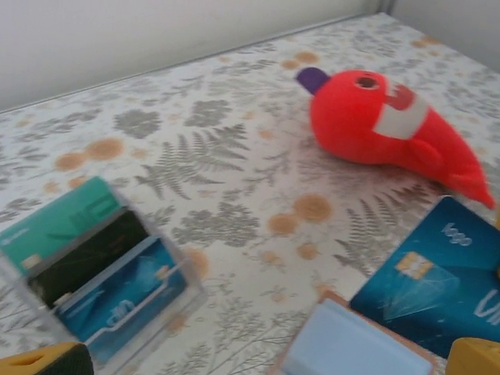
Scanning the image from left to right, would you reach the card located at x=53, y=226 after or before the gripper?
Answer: before
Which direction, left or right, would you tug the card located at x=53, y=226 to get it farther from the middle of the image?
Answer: left
